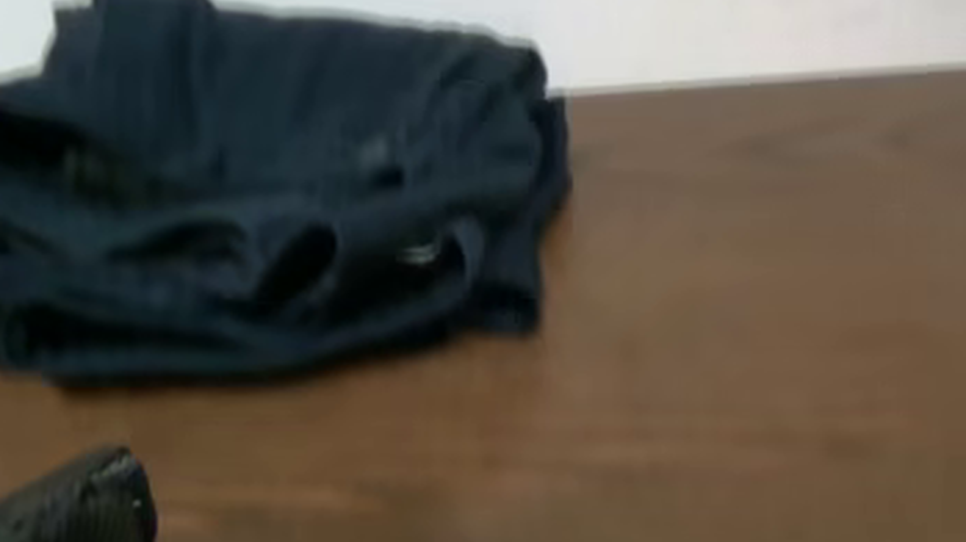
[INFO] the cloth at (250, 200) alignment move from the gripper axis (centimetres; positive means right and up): [-13, -10]
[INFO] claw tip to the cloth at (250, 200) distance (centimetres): 30
